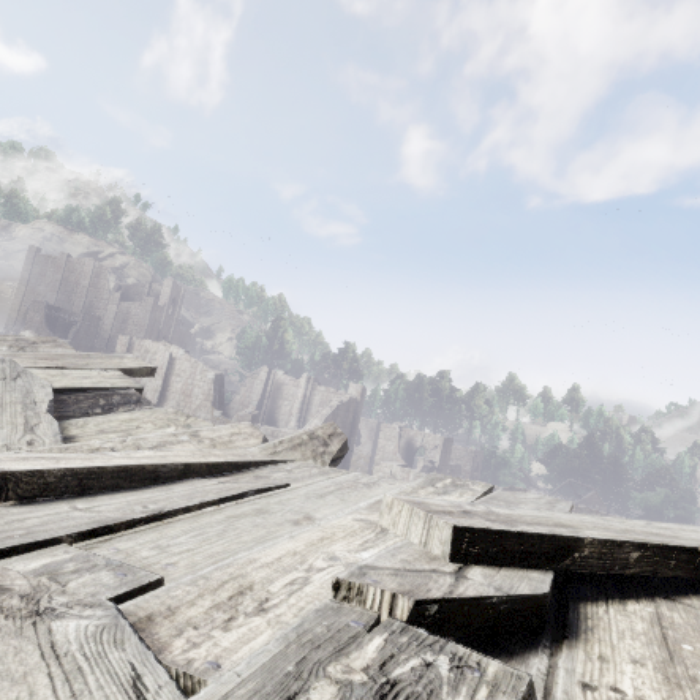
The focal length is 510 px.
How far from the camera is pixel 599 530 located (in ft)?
8.24

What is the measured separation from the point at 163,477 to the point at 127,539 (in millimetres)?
1162

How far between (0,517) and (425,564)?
185cm

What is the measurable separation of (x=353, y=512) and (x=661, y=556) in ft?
5.08

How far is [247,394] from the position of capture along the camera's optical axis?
5001 cm

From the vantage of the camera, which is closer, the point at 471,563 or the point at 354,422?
the point at 471,563

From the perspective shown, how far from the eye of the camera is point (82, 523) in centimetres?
221

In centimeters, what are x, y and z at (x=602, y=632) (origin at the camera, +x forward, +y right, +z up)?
(194, 89, -101)

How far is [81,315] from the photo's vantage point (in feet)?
196

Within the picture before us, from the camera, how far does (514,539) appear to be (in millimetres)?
2086

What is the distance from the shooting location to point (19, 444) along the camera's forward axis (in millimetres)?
3796

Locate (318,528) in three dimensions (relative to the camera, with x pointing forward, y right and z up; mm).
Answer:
(2704, -183, -947)

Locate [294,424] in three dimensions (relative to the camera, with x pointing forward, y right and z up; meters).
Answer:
(46.88, -5.38, -6.93)

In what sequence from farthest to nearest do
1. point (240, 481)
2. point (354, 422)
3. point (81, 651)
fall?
point (354, 422)
point (240, 481)
point (81, 651)

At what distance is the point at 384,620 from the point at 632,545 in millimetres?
1401

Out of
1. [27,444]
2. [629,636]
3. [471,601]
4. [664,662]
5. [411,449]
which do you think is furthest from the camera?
[411,449]

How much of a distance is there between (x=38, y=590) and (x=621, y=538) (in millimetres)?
2319

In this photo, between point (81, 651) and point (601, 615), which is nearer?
point (81, 651)

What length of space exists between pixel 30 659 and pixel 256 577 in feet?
2.92

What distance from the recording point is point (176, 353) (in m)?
42.3

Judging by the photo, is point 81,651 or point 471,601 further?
point 471,601

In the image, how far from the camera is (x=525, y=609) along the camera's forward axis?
5.85 feet

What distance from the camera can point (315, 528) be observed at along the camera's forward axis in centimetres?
270
